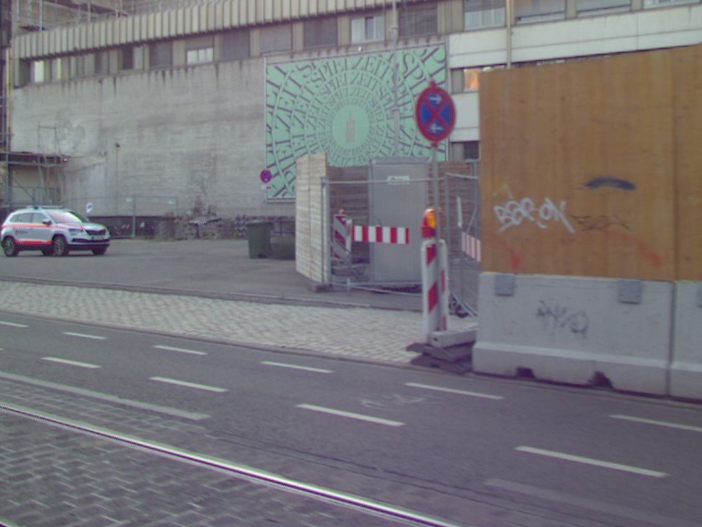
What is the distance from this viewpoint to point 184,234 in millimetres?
39624

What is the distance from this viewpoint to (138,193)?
4639cm

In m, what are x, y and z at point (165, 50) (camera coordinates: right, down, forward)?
(-9.53, -10.62, 45.36)

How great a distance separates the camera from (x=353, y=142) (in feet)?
130

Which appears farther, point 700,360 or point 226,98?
point 226,98

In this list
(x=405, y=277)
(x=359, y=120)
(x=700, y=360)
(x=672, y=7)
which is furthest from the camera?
(x=359, y=120)

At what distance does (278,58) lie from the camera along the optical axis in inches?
1645

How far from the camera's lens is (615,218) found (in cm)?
828

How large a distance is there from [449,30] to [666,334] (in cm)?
3099

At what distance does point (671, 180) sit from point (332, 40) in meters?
33.7

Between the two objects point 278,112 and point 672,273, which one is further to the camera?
point 278,112

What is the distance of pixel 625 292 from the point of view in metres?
8.22

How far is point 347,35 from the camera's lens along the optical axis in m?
39.8

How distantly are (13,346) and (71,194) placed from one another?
3982 centimetres

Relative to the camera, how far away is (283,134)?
136ft

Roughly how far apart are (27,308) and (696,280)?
39.2 ft

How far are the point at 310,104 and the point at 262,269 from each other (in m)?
19.9

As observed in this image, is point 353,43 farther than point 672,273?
Yes

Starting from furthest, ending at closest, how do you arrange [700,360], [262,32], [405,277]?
1. [262,32]
2. [405,277]
3. [700,360]

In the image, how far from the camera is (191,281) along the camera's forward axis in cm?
1969

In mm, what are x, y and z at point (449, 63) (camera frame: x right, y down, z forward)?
(4109, -8106, 36953)

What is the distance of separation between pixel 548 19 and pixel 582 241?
2865 centimetres

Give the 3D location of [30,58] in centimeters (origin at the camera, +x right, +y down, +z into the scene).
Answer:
(-1832, -1138, 5019)
